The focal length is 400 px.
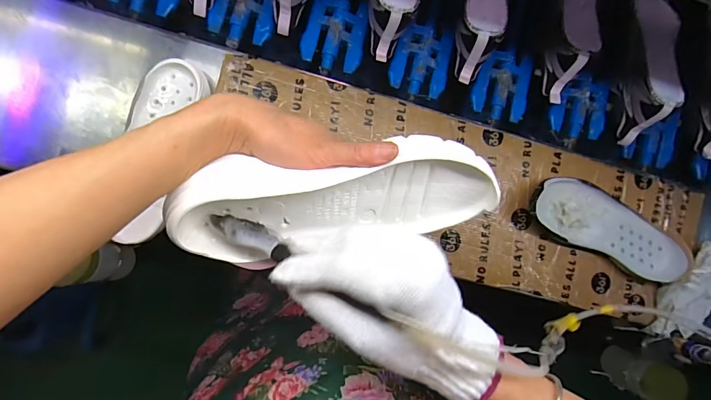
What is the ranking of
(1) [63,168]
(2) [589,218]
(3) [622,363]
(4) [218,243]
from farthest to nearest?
(3) [622,363], (2) [589,218], (4) [218,243], (1) [63,168]

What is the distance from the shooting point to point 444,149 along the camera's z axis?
308 millimetres

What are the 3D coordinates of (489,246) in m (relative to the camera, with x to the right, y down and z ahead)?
(0.201, 0.070, 0.597)

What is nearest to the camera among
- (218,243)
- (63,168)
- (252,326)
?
(63,168)

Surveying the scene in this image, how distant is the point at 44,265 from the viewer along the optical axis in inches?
9.04

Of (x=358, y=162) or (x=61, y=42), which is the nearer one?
(x=358, y=162)

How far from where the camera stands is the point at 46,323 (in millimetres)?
1020

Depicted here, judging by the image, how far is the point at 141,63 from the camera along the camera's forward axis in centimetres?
54.9

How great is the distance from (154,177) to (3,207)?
71mm

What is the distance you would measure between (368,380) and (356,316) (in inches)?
4.55

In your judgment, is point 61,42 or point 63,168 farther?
point 61,42

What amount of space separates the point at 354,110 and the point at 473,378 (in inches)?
16.06

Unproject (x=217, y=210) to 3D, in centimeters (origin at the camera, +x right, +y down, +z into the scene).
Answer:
(-10.3, 0.8, 30.6)

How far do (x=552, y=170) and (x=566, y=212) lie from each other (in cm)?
7.1

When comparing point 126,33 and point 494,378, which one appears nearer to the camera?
point 494,378

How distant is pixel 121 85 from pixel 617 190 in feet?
2.375

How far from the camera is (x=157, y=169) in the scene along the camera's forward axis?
251 millimetres

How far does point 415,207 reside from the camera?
0.357 meters

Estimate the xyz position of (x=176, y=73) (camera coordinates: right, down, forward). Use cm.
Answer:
(-22.9, -16.2, 52.8)

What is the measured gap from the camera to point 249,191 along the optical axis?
290 millimetres

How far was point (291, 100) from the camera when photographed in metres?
0.565

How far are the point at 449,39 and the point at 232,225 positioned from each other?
47.9 centimetres

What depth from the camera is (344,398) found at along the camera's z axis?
1.044 ft
